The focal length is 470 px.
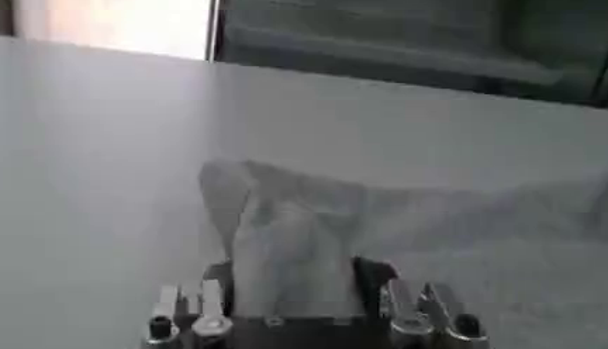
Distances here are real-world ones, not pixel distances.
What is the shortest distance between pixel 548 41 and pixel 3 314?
1.487m

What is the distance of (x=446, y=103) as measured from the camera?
22.83 inches

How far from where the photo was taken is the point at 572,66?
126.5 cm

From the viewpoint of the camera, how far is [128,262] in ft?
0.738

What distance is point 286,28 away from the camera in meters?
1.135

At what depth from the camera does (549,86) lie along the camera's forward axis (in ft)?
4.399

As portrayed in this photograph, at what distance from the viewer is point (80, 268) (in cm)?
21.5

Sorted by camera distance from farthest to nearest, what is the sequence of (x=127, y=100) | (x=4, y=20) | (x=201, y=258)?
(x=4, y=20) > (x=127, y=100) > (x=201, y=258)

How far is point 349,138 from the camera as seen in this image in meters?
0.422

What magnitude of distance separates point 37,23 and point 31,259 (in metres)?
1.638

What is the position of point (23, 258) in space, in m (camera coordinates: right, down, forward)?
(-0.134, 0.040, 0.213)

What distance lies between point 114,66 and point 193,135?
0.593ft

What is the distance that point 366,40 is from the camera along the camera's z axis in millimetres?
1182

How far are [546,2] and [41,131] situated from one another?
144.3 centimetres

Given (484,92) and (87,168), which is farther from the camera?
(484,92)

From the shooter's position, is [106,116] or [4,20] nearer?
[106,116]

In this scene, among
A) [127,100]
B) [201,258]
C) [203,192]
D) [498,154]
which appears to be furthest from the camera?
[498,154]

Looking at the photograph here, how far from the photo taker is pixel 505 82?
150.3 cm

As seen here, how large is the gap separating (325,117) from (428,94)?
0.654 ft

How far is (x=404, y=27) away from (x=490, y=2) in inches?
13.76

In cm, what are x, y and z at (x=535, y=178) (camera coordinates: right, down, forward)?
(20.1, 0.3, 41.9)

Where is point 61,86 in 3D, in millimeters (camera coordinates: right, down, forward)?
(-221, -80, 404)

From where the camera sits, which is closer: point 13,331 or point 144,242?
point 13,331
